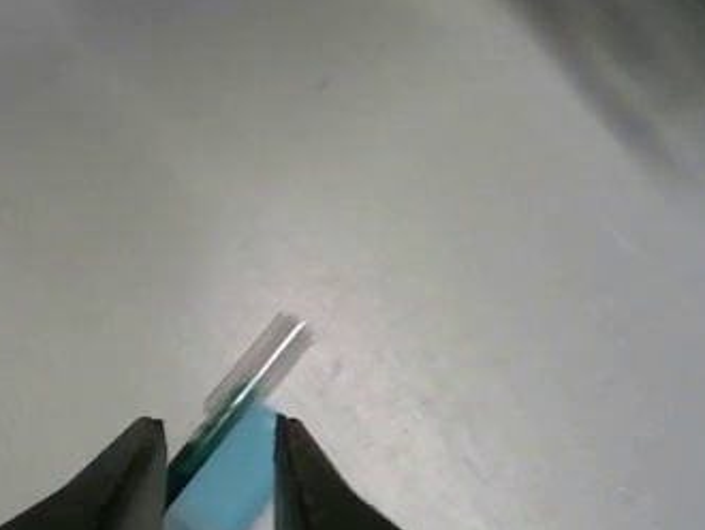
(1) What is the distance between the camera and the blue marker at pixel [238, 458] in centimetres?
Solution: 26.1
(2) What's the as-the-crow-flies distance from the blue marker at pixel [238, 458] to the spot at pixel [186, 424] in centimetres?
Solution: 2.8
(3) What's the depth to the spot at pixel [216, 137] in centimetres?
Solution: 32.1
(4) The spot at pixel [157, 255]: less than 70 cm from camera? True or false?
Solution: True.
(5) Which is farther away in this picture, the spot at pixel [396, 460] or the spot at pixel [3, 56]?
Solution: spot at pixel [3, 56]
